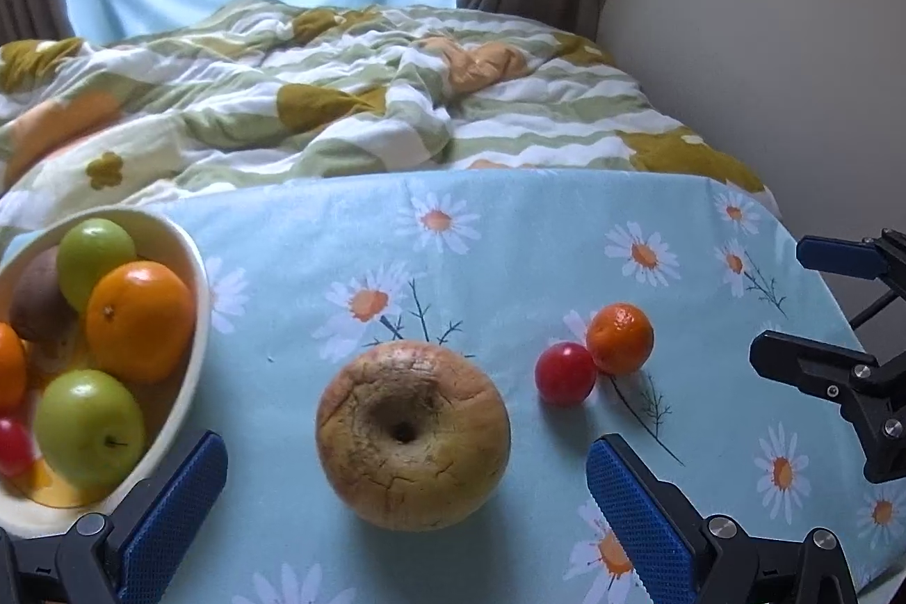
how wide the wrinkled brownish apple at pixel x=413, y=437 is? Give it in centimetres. 6.7 cm
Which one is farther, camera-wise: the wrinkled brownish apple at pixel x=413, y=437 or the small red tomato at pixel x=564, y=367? the small red tomato
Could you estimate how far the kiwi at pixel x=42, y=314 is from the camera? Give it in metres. 0.175 m
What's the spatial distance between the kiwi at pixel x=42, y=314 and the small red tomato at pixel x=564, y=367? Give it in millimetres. 277 mm
